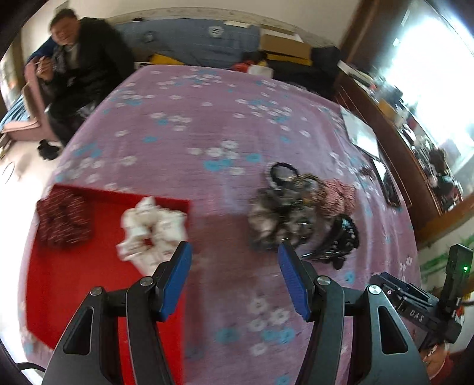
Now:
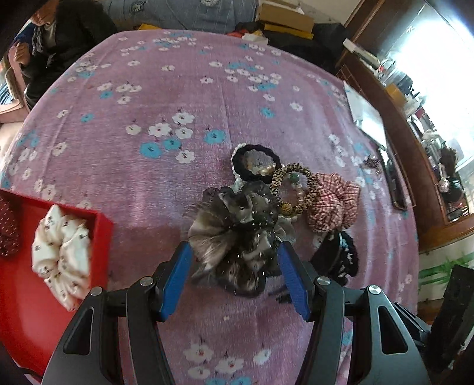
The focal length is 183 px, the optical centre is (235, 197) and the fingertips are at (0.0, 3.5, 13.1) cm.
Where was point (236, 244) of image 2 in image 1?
[281, 222]
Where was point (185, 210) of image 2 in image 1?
[244, 204]
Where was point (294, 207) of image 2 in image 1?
[310, 202]
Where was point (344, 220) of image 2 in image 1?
[346, 210]
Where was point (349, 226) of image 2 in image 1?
[350, 214]
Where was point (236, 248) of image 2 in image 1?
[281, 225]
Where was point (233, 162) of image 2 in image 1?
[269, 174]
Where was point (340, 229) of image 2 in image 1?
[343, 215]
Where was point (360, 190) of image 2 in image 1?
[356, 190]
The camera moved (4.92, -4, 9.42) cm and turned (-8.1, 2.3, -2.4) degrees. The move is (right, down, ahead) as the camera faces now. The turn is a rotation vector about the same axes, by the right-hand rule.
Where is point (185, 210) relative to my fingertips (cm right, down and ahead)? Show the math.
Same point in image 1: (244, 204)
Lens distortion: small
With the camera's turn undone = (244, 204) rotated by (8.1, -2.3, 2.4) degrees = (237, 178)
Shift in x = 237 - 185 = 52 px
Pixels from centre = 237 - 235 = 2 px
Depth = (focal length × move right - pixels from centre × move ahead) / shift = (183 × 4.92 - 2 × 9.42) / 52 = (900.36 - 18.84) / 52 = 881.52 / 52 = 17.0 cm
Right of the camera ≈ -4.8 cm
Down from the camera ≈ 1.2 cm
Offset = (right, down, depth) - fingertips = (-4.8, 1.2, 17.0) - (0.0, 3.5, 13.1) = (-4.8, -2.3, 3.9) cm
Would the fingertips close on that exact spot? no
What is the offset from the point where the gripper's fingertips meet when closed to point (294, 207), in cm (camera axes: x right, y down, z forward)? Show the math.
Same point in image 1: (310, 202)
Lens distortion: small
With the camera's turn undone = (310, 202) rotated by (8.1, -2.3, 2.4) degrees = (302, 179)
Shift in y = 179 - 207 = -28 px
Pixels from centre = 179 - 197 = -18 px
Depth = (focal length × move down - pixels from centre × move ahead) / shift = (183 × (-4) - (-18) × 9.42) / (-28) = (-732 - (-169.56)) / (-28) = -562.44 / (-28) = 20.1 cm
Right of the camera ≈ 6.7 cm
Down from the camera ≈ 1.1 cm
Offset = (right, down, depth) - fingertips = (6.7, 1.1, 20.1) - (0.0, 3.5, 13.1) = (6.7, -2.4, 7.0) cm
Would the fingertips close on that exact spot? no
